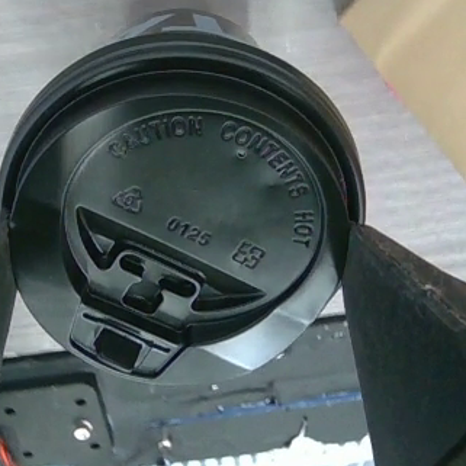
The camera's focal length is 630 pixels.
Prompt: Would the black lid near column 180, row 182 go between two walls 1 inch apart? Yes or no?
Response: no

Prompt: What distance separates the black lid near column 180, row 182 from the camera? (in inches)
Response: Estimated at 5.2 inches.

